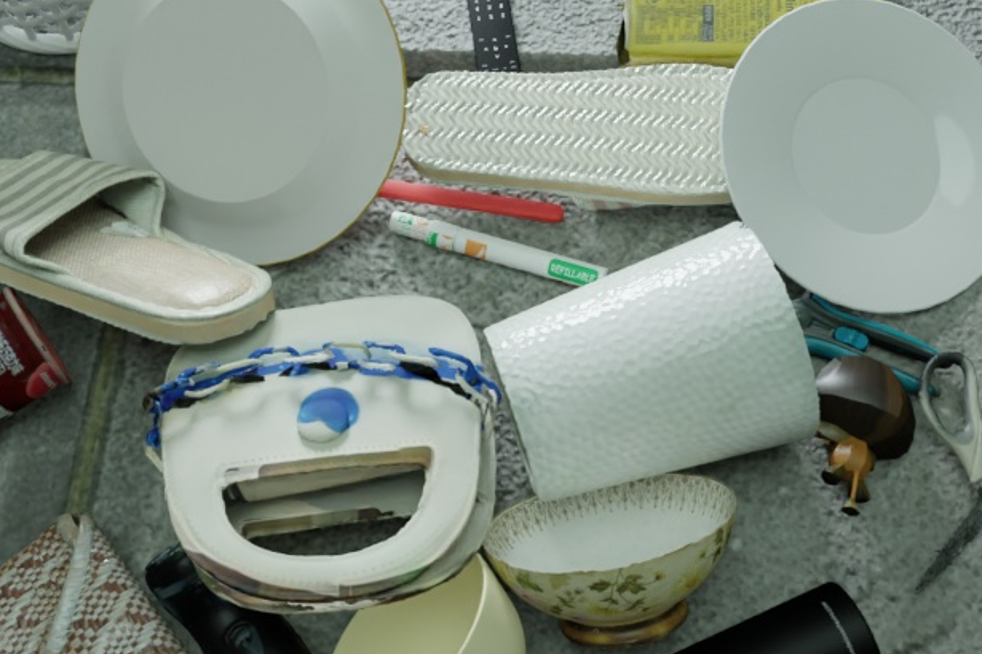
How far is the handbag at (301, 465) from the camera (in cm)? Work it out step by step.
Edges: (146, 454), (497, 454)
Real size across the view ≈ 19.5 cm
Apparent size = 497 - 146 = 351 px
Focal length ≈ 1470 px
Depth = focal length · real size / apparent size = 1470 · 19.5 / 351 = 81.7 cm
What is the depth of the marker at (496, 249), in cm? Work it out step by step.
Edges: (386, 220), (598, 279)
Real size across the view ≈ 14.3 cm
Apparent size = √((598 - 386)² + (279 - 220)²) = 220 px
Depth = focal length · real size / apparent size = 1470 · 14.3 / 220 = 95.5 cm
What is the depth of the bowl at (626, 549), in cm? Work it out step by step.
Edges: (488, 562), (735, 515)
Real size across the view ≈ 13.9 cm
Apparent size = √((735 - 488)² + (562 - 515)²) = 251 px
Depth = focal length · real size / apparent size = 1470 · 13.9 / 251 = 81.4 cm
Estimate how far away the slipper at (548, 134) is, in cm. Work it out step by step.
Edges: (402, 134), (719, 134)
Real size across the view ≈ 21.0 cm
Apparent size = 719 - 402 = 317 px
Depth = focal length · real size / apparent size = 1470 · 21.0 / 317 = 97.4 cm
